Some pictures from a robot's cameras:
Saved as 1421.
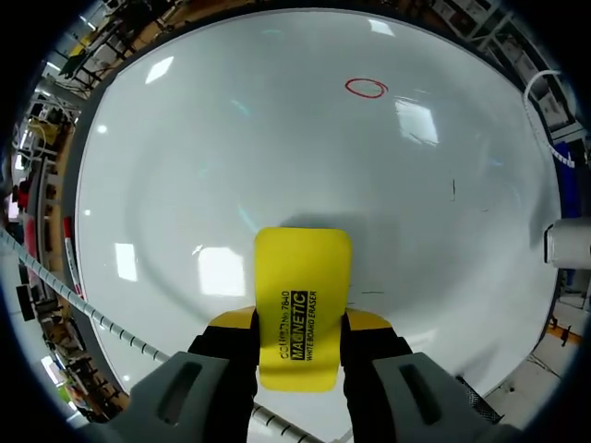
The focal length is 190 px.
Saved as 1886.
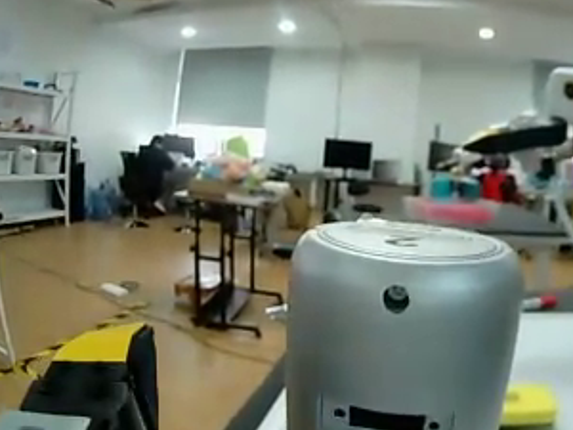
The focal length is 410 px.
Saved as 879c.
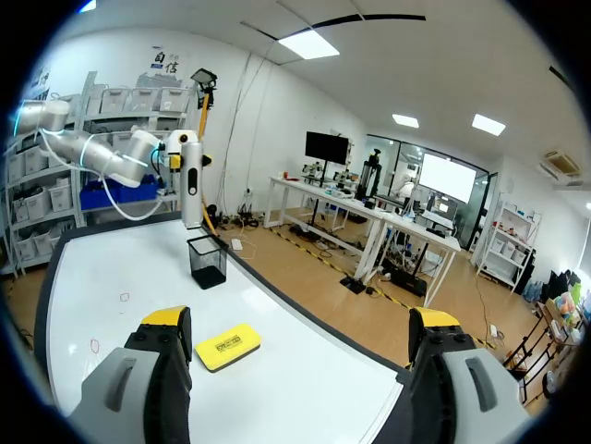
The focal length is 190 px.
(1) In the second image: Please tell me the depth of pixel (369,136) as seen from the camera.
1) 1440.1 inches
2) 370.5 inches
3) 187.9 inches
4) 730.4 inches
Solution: 3
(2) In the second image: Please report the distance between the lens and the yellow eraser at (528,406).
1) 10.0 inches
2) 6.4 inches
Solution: 1
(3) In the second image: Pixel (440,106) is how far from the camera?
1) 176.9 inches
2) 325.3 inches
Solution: 1
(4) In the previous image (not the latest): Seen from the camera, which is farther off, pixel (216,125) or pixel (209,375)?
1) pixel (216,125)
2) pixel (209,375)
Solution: 1
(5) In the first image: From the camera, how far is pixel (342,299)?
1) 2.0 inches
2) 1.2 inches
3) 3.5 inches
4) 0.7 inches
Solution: 3
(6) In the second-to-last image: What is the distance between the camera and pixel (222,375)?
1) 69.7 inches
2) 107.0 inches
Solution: 1
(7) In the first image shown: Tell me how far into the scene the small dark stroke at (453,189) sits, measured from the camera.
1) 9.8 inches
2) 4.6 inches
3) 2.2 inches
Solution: 2
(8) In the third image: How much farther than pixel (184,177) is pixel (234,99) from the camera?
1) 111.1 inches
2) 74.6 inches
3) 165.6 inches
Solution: 2
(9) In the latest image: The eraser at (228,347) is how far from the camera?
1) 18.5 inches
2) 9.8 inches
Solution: 2
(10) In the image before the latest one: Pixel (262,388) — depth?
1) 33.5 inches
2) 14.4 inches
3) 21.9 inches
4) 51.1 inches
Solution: 2
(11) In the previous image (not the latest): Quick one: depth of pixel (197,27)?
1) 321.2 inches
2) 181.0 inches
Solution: 2
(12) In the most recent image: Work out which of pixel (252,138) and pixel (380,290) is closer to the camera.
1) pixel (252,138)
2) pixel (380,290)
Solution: 2
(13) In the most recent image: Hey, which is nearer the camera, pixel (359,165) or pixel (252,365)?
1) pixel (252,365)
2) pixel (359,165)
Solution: 1
